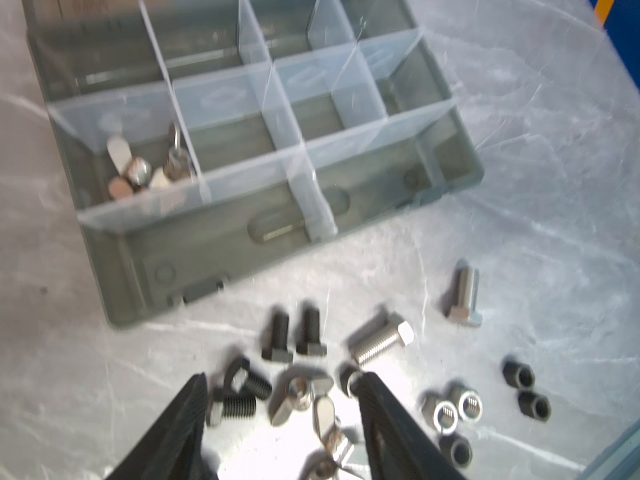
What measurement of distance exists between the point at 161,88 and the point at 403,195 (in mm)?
222

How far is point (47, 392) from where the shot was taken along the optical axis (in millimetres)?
162

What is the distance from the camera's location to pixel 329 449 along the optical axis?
0.204 m

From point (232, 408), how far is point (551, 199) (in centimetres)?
38.5

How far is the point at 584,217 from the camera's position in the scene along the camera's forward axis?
35.0cm

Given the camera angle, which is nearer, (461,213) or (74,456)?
(74,456)

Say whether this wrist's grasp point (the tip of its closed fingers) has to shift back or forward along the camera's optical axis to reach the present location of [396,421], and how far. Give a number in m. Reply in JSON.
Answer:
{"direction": "back", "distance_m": 0.020}

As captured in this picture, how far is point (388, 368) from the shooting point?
0.244 m

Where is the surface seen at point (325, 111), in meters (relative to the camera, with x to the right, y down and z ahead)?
(0.003, -0.117, 0.262)

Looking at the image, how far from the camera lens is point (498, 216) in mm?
311

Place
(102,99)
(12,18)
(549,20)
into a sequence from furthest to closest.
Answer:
(549,20), (12,18), (102,99)

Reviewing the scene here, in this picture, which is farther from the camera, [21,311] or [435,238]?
[435,238]

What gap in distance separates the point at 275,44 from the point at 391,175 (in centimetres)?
16.3

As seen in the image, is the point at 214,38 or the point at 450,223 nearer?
the point at 214,38

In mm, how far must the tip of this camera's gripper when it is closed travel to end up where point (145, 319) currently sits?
107

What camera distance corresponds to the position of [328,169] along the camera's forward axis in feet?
0.829

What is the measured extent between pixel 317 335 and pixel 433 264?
13.5 centimetres

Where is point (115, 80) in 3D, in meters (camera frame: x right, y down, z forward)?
(-0.171, -0.125, 0.202)

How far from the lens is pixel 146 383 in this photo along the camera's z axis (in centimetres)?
18.2

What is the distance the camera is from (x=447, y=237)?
28.6cm

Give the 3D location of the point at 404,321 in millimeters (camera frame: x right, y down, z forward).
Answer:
(66, 62, 230)

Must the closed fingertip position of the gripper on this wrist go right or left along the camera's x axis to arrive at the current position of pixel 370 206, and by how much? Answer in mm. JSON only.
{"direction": "right", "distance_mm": 59}

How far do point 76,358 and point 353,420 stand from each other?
0.703ft

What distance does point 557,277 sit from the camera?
12.67 inches

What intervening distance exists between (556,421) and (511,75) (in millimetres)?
350

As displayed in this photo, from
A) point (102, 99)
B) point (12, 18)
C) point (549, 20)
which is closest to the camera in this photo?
point (102, 99)

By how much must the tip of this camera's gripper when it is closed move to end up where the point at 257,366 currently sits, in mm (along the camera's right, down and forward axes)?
(-37, 44, 115)
